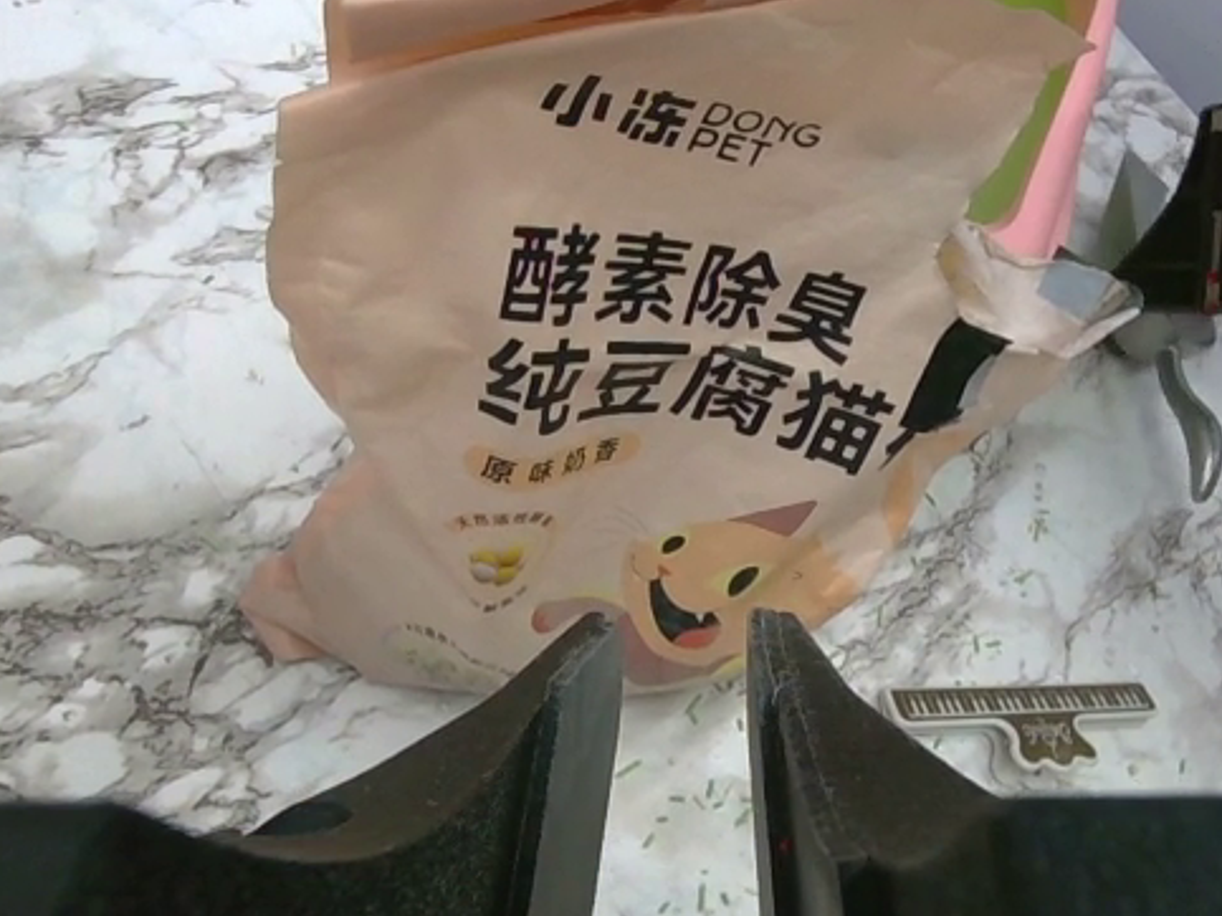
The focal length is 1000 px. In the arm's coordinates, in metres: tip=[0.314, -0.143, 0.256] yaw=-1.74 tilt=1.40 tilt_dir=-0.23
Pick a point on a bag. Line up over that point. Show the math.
Bag: at (646, 304)
Where the gripper would land: (480, 884)
Gap right in the image ≈ 0.004 m
Gap up in the image ≈ 0.105 m
Image right, in the arm's axes = (cos(yaw), sin(yaw)) = (cos(-1.74), sin(-1.74)) = (-0.168, -0.986)
Image up, in the arm's axes = (-sin(yaw), cos(yaw)) = (0.986, -0.168)
Move = gap right × image right + gap up × image up = 0.004 × (-0.168, -0.986) + 0.105 × (0.986, -0.168) = (0.103, -0.022) m
Target = tip + move = (0.314, -0.143) + (0.103, -0.022) = (0.417, -0.165) m
Length of the move = √(0.103² + (-0.022)²) = 0.105 m
Lined up to begin with (within 0.02 m)? 0.105 ≥ 0.02, so no
